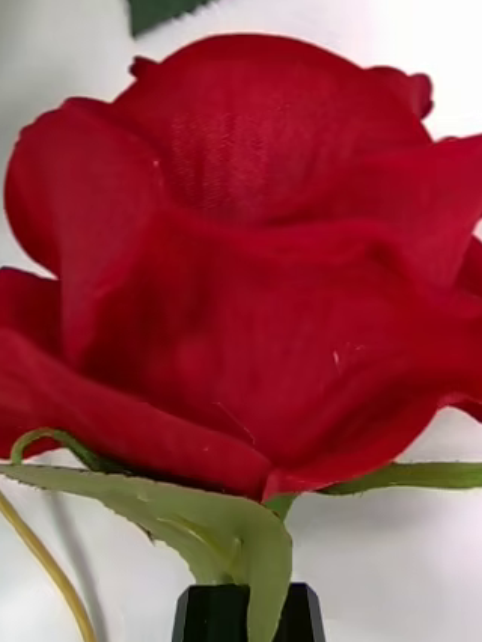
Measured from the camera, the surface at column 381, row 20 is 4.7 inches away.
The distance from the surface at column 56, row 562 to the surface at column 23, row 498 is 0.7 inches.
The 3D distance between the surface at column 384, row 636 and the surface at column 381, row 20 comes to 5.1 inches.
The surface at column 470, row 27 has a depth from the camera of 4.6 inches.
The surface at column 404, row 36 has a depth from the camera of 4.7 inches.
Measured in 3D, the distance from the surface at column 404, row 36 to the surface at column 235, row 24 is 1.4 inches.
